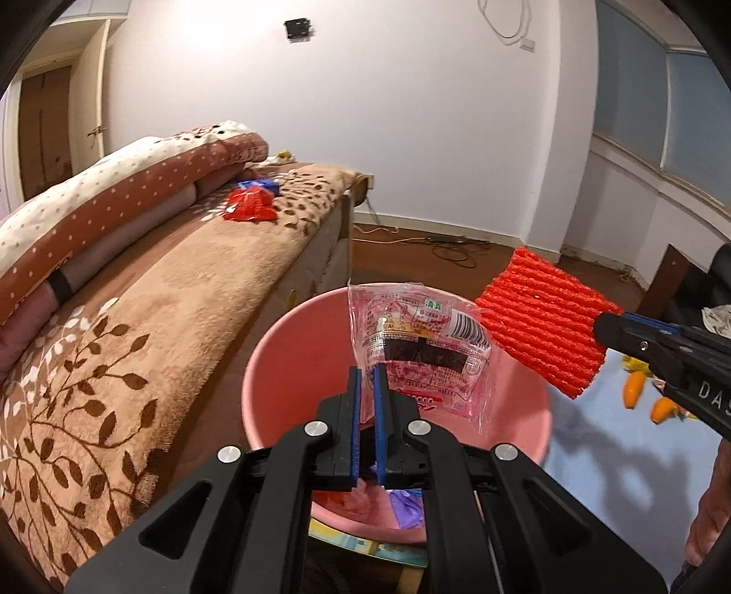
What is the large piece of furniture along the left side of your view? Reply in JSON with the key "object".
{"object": "bed"}
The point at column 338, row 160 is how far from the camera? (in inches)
59.8 in
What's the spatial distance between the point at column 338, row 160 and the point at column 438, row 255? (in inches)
31.9 in
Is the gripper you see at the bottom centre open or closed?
It is nearly closed, with its two fingertips close together.
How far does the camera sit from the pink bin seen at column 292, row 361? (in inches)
9.1 in
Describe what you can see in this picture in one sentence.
In a room with a bed on the left, a black gripper with blue-edged fingers is in front of a round pink bin with a clear plastic wrapper at its fingertips, while another gripper on the right holds a red textured item.
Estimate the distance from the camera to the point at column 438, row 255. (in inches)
57.6 in
